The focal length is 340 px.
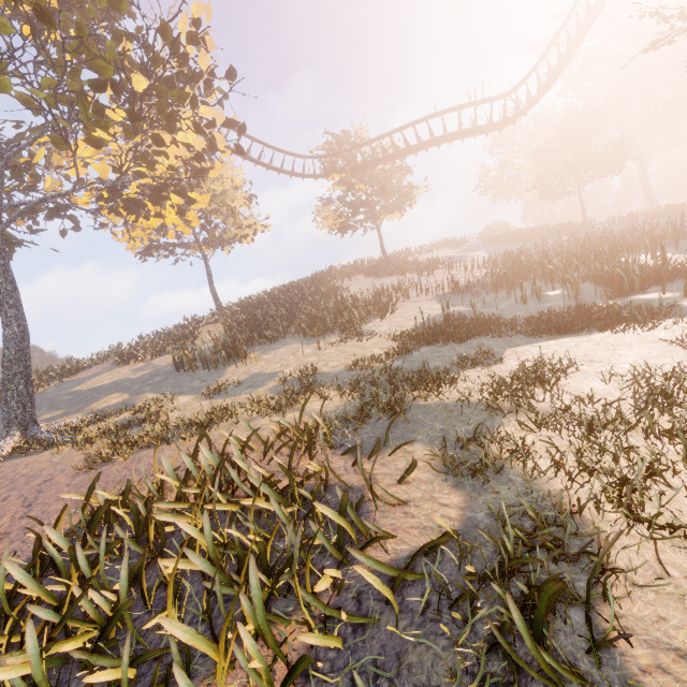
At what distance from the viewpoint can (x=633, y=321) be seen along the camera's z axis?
8.69m

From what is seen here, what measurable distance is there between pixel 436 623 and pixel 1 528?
708cm

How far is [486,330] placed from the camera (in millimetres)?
11273

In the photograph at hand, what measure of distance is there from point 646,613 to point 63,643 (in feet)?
15.4

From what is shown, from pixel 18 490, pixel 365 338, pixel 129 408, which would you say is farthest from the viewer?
pixel 365 338

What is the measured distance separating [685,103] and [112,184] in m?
53.5

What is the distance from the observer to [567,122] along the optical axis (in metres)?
37.4

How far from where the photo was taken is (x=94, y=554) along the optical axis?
4512 millimetres

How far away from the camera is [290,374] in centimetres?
1133

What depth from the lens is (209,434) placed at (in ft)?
26.3

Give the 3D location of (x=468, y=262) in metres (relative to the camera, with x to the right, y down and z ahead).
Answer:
(10.05, -6.51, 27.59)

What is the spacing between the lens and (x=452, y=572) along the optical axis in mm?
3178

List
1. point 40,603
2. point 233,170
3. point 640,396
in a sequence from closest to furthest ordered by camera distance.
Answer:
point 40,603
point 640,396
point 233,170

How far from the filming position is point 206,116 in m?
11.6

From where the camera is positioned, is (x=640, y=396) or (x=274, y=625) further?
(x=640, y=396)

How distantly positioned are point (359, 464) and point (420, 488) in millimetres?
832

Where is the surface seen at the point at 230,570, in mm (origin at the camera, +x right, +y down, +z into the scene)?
(-1240, 2486, 3762)

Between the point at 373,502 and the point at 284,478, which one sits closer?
the point at 373,502

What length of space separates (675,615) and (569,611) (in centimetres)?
67

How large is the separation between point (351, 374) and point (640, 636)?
8164mm

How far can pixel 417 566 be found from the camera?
10.9 feet

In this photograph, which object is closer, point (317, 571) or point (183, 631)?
point (183, 631)

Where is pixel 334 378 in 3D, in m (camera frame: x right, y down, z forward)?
(-0.27, 1.04, 10.23)
